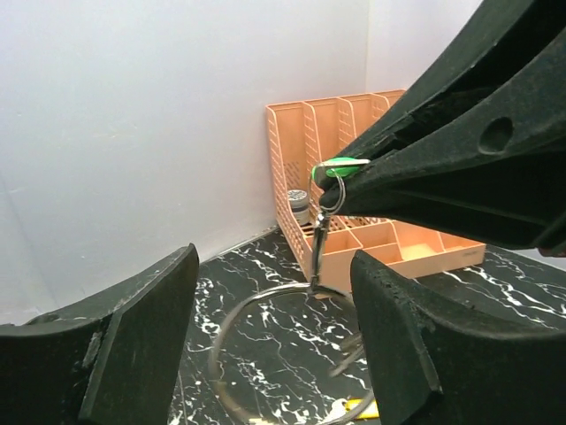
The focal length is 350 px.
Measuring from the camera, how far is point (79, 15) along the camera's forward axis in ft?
1.677

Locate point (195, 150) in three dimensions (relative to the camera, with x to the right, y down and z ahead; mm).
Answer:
(-160, -125, 680)

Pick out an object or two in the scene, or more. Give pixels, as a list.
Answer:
- yellow-orange key (371, 412)
- silver keyring (265, 305)
- small clasp (320, 243)

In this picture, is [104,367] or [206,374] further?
[206,374]

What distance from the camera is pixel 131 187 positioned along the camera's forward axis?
0.623m

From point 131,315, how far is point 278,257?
635mm

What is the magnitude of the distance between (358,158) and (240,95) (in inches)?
24.58

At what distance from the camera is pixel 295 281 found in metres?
0.638

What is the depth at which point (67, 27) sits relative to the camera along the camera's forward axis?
0.508 m

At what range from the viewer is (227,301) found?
0.605 m

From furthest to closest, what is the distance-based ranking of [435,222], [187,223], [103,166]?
[187,223] > [103,166] > [435,222]

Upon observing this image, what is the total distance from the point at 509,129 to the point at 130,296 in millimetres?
104

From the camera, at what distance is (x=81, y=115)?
0.549 m

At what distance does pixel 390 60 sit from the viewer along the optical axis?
79.4cm

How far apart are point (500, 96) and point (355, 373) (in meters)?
0.445

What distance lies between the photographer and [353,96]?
0.768 meters

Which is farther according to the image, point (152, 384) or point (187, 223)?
point (187, 223)

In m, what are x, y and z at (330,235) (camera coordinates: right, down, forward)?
(0.094, 0.035, 0.607)
